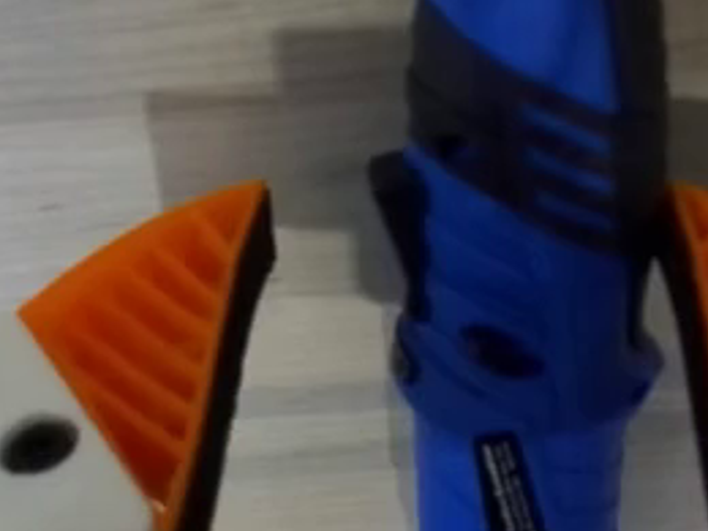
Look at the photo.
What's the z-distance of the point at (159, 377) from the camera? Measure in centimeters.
I'd estimate 14 centimeters.
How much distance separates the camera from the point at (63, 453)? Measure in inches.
Approximately 5 inches.
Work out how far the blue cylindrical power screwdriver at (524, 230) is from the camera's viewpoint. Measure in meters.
Looks like 0.15 meters.
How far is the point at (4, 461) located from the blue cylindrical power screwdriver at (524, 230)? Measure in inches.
About 3 inches apart.
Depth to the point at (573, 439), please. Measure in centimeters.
It's roughly 20 centimeters from the lens.
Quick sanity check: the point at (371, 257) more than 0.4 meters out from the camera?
No
